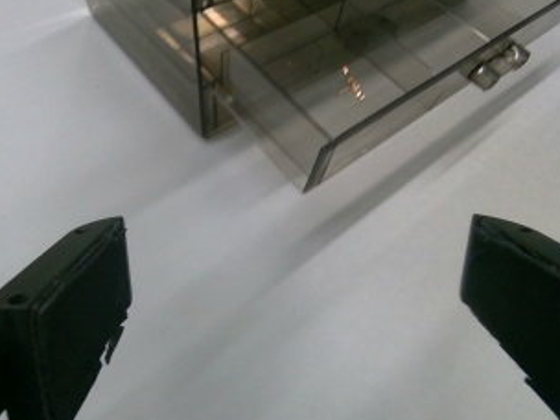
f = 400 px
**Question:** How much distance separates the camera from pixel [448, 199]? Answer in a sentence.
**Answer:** Pixel [448, 199] is at a depth of 20.9 cm.

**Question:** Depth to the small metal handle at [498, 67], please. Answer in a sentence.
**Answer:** Measured from the camera, the small metal handle at [498, 67] is 19.0 cm away.

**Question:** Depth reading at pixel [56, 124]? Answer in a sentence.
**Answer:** Pixel [56, 124] sits 20.6 cm from the camera.

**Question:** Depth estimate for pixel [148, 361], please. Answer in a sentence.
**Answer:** From where the picture was taken, pixel [148, 361] is about 15.2 cm away.

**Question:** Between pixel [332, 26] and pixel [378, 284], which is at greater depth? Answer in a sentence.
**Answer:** Comparing how far pixel [332, 26] and pixel [378, 284] are from the camera, the farther is pixel [332, 26].

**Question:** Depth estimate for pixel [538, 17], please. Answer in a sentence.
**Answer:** In this image, the depth of pixel [538, 17] is roughly 19.3 cm.

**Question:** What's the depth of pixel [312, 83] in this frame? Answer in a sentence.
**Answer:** Measured from the camera, pixel [312, 83] is 23.9 cm away.

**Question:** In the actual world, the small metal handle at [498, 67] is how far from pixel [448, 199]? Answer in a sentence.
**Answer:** The small metal handle at [498, 67] and pixel [448, 199] sit about 6.5 cm from each other.

